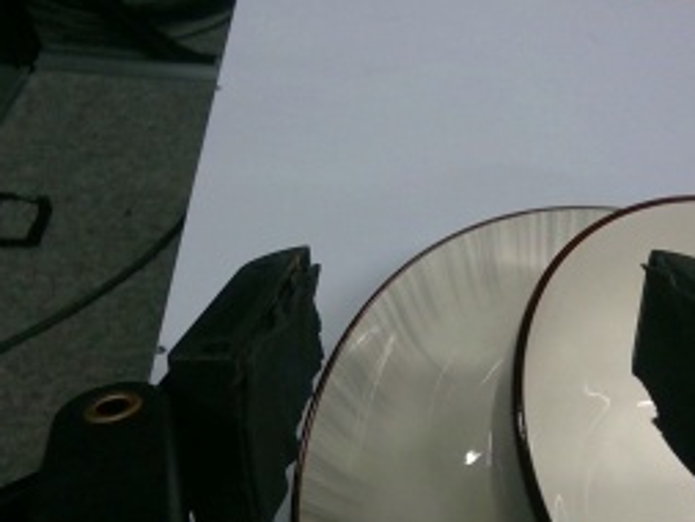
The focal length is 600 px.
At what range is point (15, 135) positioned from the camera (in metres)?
1.158

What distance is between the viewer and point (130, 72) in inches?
50.71

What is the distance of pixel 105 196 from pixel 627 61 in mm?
955

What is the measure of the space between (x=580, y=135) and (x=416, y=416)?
0.159 m

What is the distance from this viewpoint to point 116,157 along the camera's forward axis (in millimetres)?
1135

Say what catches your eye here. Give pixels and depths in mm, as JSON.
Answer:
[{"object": "larger plate", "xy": [432, 410], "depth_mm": 162}]

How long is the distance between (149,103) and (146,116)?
40 mm

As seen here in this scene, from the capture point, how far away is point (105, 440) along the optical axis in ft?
0.217

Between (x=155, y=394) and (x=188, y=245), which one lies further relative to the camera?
(x=188, y=245)

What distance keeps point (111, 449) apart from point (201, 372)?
0.040 ft

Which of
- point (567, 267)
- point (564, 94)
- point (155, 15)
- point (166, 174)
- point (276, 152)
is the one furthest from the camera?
point (155, 15)

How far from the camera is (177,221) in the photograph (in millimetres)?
1046

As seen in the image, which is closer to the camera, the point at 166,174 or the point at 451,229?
the point at 451,229

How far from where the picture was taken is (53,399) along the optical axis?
2.760 ft

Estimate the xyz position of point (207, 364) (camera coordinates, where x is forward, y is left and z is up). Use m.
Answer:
(0.072, 0.016, -0.012)

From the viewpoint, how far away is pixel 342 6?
0.306 m

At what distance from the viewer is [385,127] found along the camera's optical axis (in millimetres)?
250

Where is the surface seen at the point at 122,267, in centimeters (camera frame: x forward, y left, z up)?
(98.1, 34.6, -1.1)
